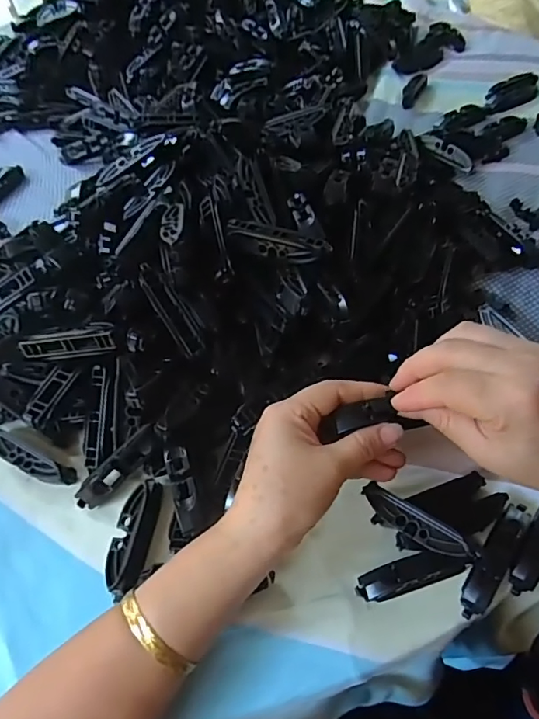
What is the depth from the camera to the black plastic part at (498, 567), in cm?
32.1
